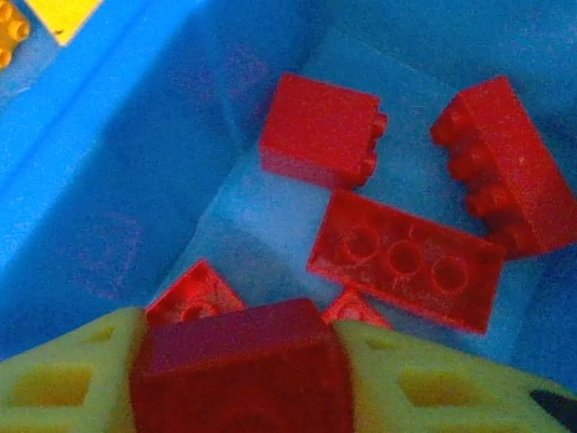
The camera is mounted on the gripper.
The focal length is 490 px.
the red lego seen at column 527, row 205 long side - 6.2 centimeters
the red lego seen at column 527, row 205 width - 3.3 centimeters
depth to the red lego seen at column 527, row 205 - 16.6 centimeters
